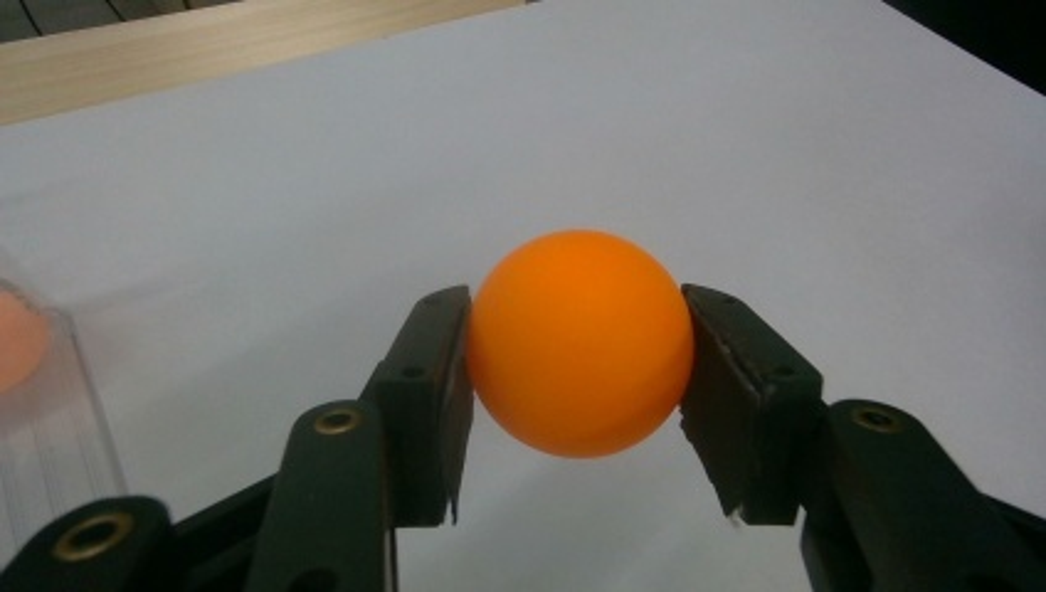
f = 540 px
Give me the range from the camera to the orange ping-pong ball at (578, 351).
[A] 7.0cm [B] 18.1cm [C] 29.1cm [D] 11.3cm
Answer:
[A]
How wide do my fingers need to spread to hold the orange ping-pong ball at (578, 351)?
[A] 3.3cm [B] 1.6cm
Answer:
[A]
